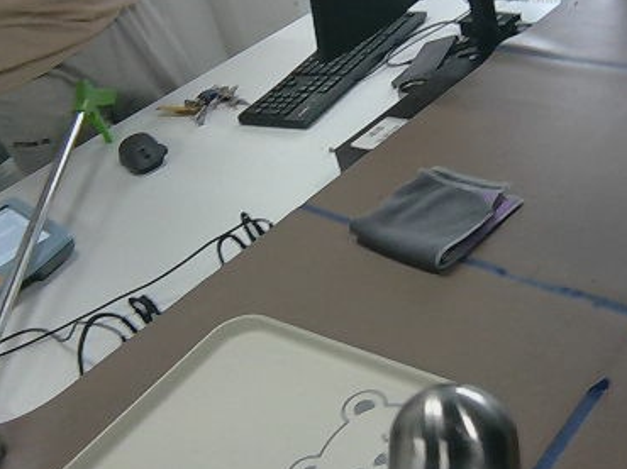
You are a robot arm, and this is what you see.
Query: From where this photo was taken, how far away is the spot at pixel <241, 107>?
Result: Approximately 1.42 m
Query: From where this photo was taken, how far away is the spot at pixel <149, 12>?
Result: Approximately 1.60 m
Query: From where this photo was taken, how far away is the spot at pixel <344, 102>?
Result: Approximately 1.32 m
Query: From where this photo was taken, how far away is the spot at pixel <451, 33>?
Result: Approximately 1.40 m
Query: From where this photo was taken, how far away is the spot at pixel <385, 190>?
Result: Approximately 0.85 m
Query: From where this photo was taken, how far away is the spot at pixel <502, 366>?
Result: Approximately 0.59 m
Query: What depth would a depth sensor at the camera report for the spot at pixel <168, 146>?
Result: Approximately 1.37 m
